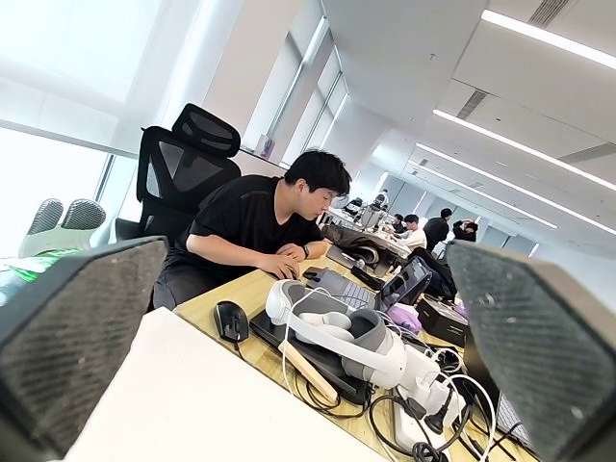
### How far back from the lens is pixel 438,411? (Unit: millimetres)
roughly 542 mm

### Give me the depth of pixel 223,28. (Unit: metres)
roughly 1.273 m

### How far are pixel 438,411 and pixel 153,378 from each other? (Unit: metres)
roughly 0.492 m

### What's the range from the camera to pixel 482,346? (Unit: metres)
roughly 0.071 m

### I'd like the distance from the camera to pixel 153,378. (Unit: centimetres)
roughly 39.2 cm

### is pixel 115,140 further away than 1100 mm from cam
yes

